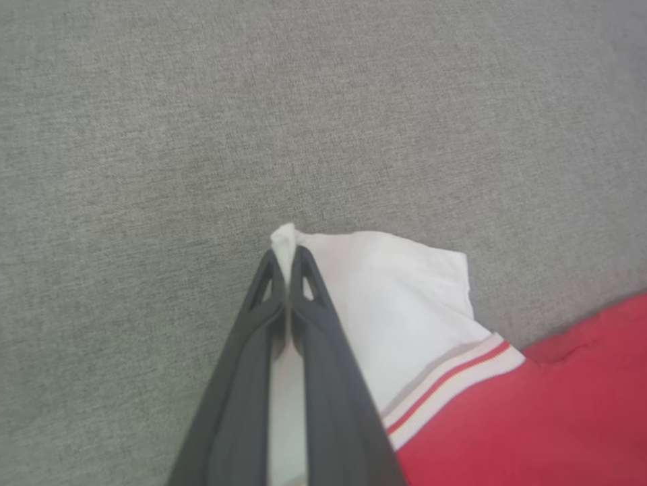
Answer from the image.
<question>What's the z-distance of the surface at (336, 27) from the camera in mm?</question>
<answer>179 mm</answer>
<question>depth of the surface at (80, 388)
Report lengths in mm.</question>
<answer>125 mm</answer>
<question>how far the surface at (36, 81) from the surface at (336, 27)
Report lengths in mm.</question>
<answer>151 mm</answer>
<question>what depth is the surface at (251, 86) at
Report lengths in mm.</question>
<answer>160 mm</answer>
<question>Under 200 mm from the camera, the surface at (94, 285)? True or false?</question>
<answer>True</answer>
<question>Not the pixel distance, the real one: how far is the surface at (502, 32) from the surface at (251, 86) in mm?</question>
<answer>170 mm</answer>
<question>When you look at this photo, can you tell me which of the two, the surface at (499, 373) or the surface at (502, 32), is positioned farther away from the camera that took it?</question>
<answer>The surface at (502, 32)</answer>
